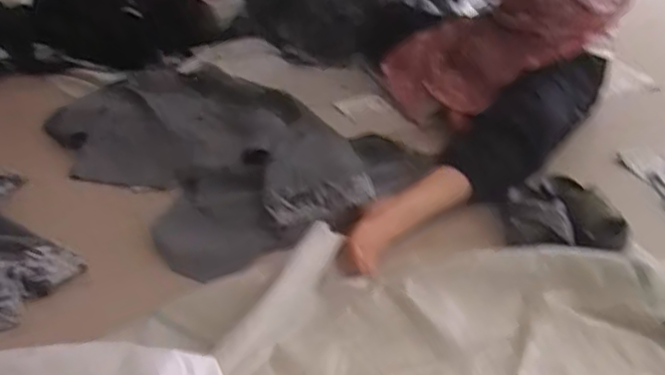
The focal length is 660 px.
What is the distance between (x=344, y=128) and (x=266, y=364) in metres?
0.745

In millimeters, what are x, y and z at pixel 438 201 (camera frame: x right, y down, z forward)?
(188, 26, 1177)

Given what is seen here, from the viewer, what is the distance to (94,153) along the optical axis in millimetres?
1345

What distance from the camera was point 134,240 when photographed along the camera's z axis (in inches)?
45.55

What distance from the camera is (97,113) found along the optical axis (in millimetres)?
1407

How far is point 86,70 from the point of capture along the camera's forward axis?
5.338ft

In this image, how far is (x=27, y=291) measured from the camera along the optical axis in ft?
3.306

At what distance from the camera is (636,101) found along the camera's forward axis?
1.591 m

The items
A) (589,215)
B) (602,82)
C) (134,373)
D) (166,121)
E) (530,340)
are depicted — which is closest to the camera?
(134,373)

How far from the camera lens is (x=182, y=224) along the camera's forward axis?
116.9cm

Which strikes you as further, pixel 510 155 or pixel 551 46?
pixel 551 46

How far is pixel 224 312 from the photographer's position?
0.900 metres

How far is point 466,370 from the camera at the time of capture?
35.34 inches

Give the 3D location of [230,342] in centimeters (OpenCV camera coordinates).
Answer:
(-12.8, 19.5, 83.6)

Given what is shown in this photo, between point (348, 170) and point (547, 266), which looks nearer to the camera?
point (547, 266)

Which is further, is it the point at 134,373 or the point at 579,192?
the point at 579,192

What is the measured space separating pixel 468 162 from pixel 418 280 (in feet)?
1.109

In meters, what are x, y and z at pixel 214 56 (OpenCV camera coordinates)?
(-0.305, -0.338, 1.716)

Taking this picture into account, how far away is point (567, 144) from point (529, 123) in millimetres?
182

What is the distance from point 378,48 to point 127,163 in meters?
0.849

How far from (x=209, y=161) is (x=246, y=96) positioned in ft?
0.934

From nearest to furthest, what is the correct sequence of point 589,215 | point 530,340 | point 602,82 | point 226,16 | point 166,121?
1. point 530,340
2. point 589,215
3. point 166,121
4. point 602,82
5. point 226,16

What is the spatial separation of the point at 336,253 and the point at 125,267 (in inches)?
14.30
